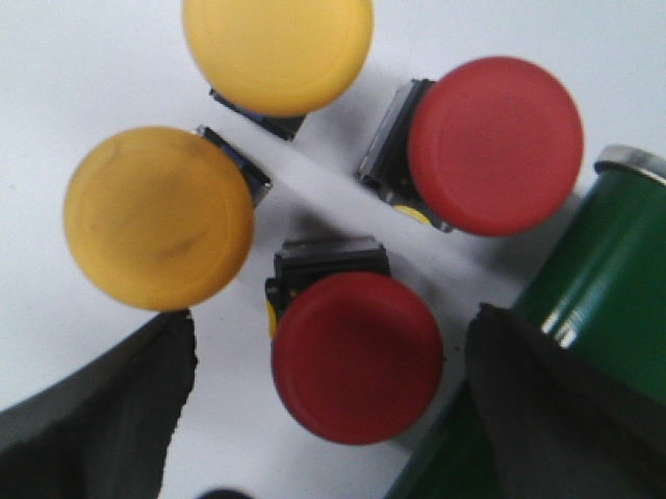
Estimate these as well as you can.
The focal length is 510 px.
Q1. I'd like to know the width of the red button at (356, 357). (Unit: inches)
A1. About 1.5 inches.

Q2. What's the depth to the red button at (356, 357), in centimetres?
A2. About 11.0 centimetres.

